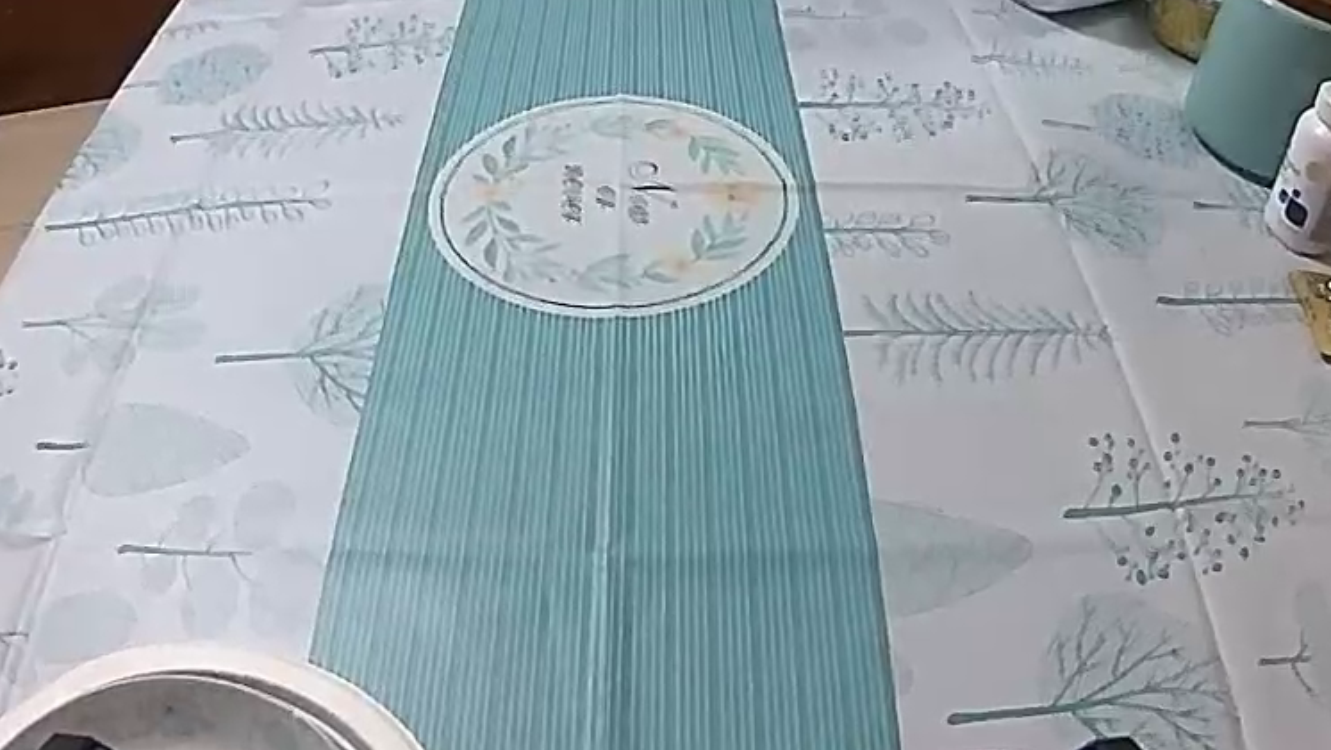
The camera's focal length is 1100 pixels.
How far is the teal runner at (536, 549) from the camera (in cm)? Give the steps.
Actual span ≈ 21.5 cm
Edges: (325, 573), (871, 512)
Span in the image = √((871 − 325)² + (573 − 512)²) = 549 px
Depth = focal length × actual span / span in the image = 1100 × 21.5 / 549 = 43.1 cm
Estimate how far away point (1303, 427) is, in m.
0.436
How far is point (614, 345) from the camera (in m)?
0.490
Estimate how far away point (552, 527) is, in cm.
42.7
